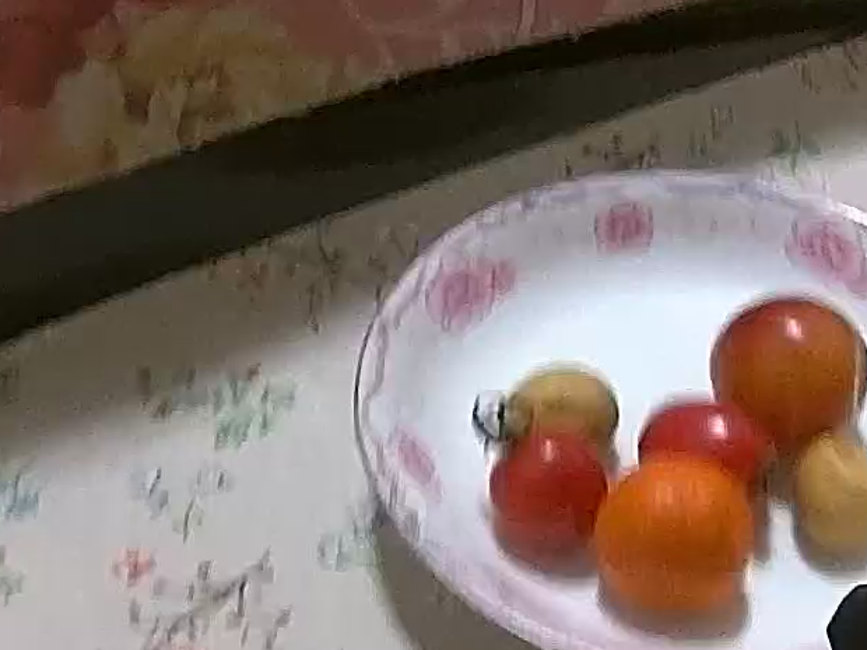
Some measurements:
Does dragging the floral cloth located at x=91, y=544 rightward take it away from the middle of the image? No
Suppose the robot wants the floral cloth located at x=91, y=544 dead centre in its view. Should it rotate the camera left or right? Left
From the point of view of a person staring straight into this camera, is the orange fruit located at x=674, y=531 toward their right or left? Left
